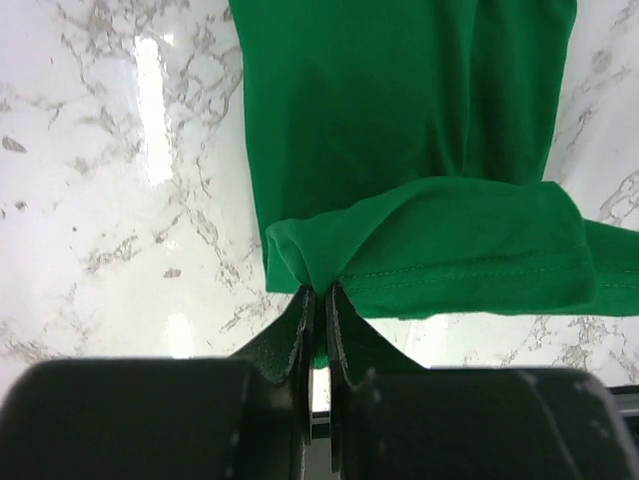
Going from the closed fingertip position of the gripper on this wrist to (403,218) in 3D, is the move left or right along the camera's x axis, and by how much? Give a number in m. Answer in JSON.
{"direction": "right", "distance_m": 0.031}

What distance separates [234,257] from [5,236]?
0.412 feet

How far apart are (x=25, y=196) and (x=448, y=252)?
21.8cm

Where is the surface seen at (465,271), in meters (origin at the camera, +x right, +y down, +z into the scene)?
(0.051, 0.011, 0.143)

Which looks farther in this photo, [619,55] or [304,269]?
[619,55]

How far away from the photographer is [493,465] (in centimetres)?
2.9

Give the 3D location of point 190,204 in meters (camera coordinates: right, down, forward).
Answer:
(-0.078, -0.021, 0.225)

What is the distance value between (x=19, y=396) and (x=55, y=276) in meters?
0.241

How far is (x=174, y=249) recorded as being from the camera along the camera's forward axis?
0.777ft

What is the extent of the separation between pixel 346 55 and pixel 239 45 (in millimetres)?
53

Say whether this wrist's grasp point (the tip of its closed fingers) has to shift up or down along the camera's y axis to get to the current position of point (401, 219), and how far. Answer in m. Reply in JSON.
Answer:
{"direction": "up", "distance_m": 0.027}

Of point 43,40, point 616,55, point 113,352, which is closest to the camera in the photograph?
point 43,40

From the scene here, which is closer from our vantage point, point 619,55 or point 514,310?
point 514,310

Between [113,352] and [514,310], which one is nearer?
[514,310]

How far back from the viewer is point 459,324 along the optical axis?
306mm

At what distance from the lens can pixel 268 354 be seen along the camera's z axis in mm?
82

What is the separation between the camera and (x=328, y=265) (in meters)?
0.139

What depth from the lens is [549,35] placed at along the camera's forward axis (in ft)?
0.669

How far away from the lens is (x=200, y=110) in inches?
7.95

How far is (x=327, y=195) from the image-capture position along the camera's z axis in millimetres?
223

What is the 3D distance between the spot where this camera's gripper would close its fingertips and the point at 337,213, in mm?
31

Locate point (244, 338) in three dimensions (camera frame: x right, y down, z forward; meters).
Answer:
(-0.058, 0.069, 0.278)

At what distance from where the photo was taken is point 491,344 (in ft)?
1.061

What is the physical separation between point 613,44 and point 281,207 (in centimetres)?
21.1

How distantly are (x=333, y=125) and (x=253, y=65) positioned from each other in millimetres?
49

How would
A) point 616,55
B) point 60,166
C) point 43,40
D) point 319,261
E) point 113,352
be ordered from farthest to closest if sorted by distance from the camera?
point 113,352 > point 616,55 > point 60,166 > point 43,40 > point 319,261

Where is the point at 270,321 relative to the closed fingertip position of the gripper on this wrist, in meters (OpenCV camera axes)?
(-0.037, 0.037, 0.125)
